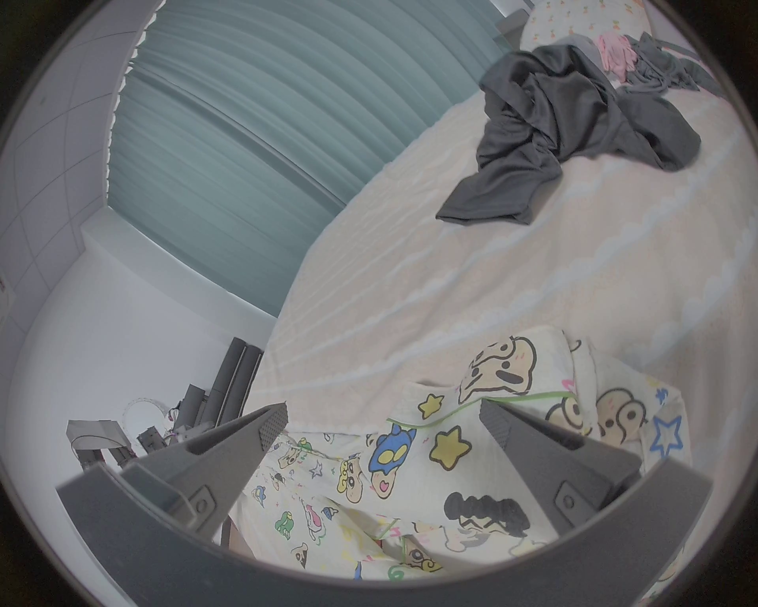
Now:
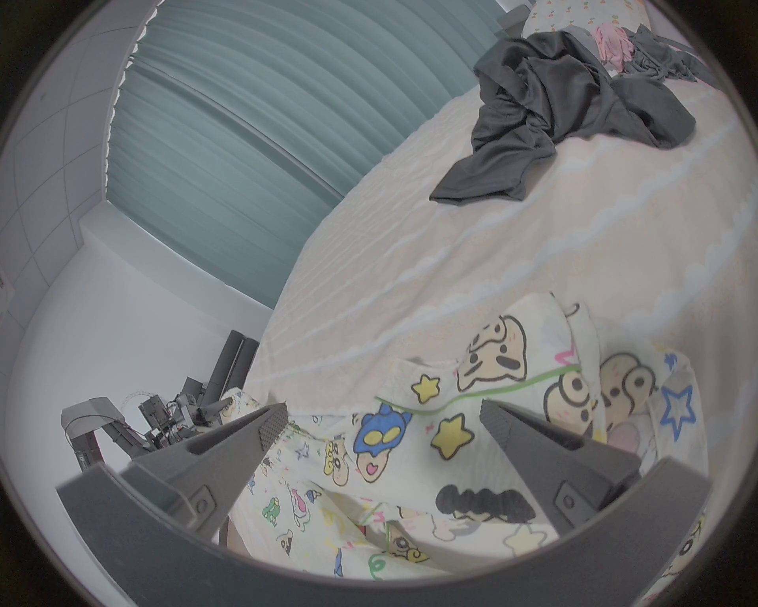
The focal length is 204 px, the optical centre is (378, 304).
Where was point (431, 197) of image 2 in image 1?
[438, 216]
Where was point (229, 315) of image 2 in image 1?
[231, 322]
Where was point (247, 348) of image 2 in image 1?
[249, 355]
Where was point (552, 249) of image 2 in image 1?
[558, 280]
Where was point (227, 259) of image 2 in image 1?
[229, 266]
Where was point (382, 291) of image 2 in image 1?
[390, 311]
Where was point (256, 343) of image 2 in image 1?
[259, 350]
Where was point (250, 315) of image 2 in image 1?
[253, 322]
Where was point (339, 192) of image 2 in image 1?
[340, 199]
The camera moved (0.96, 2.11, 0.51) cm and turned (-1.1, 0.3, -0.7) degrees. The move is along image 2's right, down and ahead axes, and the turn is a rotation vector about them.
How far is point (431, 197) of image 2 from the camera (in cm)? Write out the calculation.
Same point in image 1: (438, 216)
Lens distortion: too large to triangulate
Depth ≈ 26.2 cm
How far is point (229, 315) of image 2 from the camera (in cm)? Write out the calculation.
Same point in image 1: (231, 322)
Lens distortion: too large to triangulate
Depth ≈ 192.2 cm
